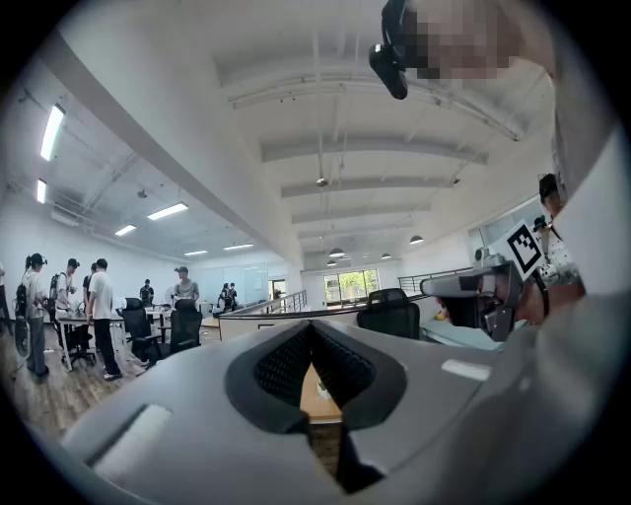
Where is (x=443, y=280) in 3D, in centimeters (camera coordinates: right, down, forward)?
(16.0, 3.7, 14.4)

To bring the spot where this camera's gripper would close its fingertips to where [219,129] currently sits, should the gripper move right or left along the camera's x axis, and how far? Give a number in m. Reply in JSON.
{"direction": "left", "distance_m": 1.003}

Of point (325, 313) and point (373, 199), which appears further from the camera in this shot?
point (373, 199)

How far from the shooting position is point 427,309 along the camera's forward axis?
112.7 centimetres

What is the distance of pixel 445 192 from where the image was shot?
4.016 meters

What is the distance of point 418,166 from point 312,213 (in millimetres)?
3710

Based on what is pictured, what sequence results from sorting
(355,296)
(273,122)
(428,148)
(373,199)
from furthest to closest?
(355,296) > (373,199) > (428,148) > (273,122)

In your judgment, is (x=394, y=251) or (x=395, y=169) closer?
(x=395, y=169)

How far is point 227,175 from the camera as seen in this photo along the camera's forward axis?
1.459m

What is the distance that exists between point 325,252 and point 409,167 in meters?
4.522

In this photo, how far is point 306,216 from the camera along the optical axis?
539.3cm

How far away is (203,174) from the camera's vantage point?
3.514 feet

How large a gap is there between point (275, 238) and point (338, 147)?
2295 millimetres

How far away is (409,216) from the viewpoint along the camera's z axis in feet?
18.245

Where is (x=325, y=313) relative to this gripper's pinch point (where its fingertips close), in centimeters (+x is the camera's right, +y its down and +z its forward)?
(12.4, 51.1, 115.8)

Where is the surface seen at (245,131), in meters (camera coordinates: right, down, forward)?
(-1.003, -1.806, 1.791)

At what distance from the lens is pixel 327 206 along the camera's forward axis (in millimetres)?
4647

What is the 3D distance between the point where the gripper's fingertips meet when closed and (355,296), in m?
6.453

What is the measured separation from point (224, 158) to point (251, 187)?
0.783 m

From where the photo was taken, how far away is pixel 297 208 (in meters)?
4.941

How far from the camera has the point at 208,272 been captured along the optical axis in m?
5.695

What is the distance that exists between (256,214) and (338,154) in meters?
1.901

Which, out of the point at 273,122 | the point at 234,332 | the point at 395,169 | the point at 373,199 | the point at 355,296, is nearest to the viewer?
the point at 234,332

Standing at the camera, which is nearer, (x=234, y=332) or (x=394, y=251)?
(x=234, y=332)

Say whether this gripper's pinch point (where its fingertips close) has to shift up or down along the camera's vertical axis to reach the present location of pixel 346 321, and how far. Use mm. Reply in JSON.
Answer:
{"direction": "down", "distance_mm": 569}

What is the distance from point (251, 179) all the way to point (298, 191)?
1.962m

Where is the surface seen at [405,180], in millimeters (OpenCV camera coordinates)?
(2847, -2092, 3797)
